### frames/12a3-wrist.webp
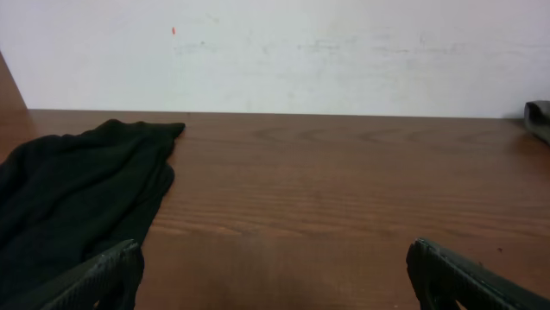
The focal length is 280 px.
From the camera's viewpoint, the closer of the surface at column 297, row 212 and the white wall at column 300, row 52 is the surface at column 297, row 212.
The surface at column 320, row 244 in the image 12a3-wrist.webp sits 30.9 cm from the camera.
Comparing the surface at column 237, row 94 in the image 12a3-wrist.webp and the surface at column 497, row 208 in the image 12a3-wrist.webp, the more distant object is the surface at column 237, row 94 in the image 12a3-wrist.webp.
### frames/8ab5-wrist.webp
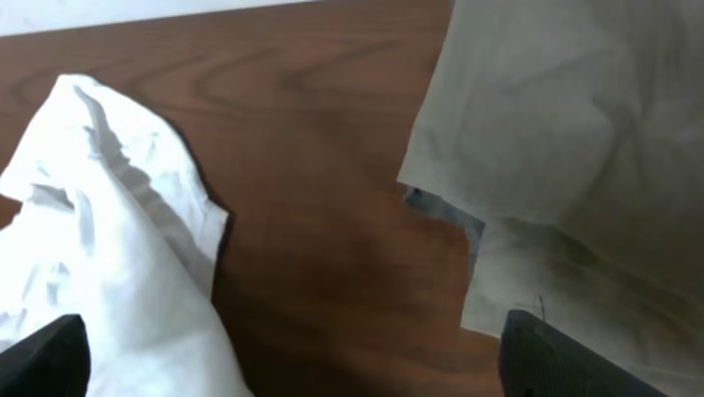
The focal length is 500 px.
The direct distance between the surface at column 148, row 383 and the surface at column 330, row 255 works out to 15.4 cm.
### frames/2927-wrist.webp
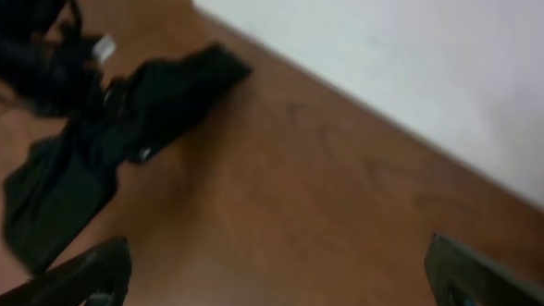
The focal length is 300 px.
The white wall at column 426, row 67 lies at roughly 42.7 cm from the camera.
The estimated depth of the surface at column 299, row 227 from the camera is 46.8 cm.
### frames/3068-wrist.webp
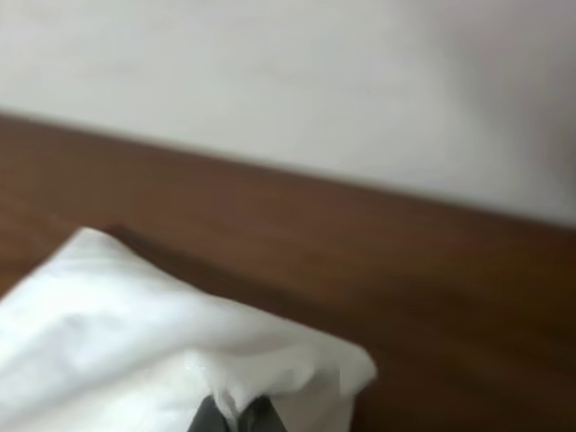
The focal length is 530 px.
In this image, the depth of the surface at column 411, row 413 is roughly 16.2 cm.
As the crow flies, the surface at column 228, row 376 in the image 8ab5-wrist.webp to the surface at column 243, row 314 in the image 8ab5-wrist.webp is 7.0 cm.
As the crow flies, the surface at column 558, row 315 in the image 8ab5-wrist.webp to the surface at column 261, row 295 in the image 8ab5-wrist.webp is 20.6 cm.
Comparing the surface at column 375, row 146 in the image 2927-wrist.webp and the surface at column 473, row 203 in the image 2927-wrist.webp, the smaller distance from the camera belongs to the surface at column 473, row 203 in the image 2927-wrist.webp.
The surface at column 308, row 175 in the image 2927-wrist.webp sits 52.0 cm from the camera.
